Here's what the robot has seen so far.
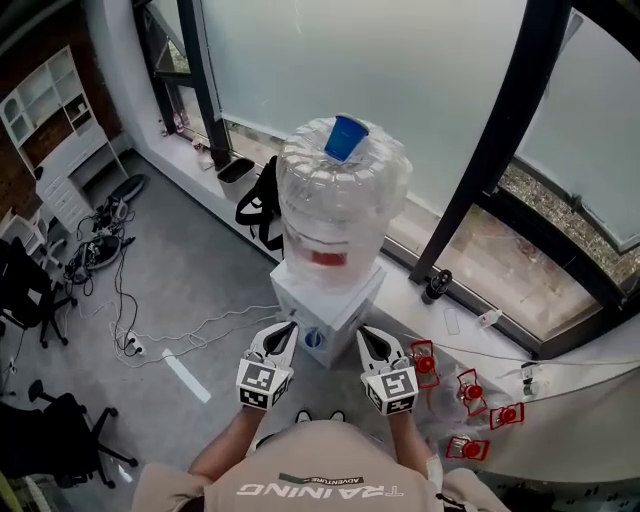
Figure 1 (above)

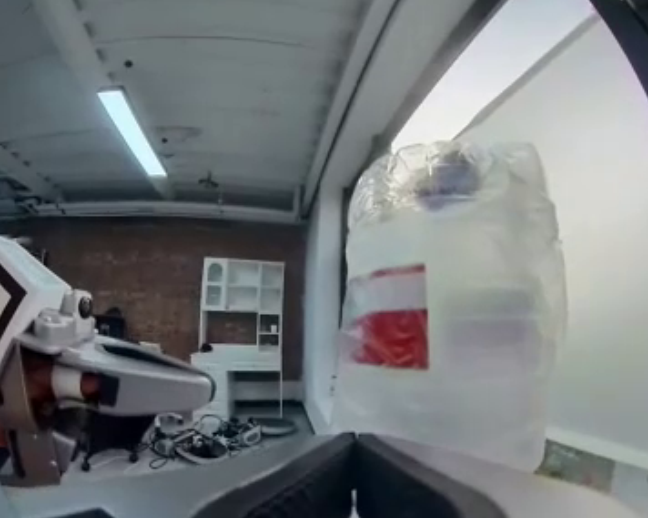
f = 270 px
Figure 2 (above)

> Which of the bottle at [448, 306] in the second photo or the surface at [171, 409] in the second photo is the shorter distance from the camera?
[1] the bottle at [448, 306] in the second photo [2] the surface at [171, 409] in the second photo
2
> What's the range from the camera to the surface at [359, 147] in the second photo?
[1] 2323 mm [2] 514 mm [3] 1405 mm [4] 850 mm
1
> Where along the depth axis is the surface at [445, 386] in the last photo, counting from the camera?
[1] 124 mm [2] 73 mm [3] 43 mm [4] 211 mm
4
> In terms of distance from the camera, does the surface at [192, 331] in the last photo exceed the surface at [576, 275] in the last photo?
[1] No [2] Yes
2
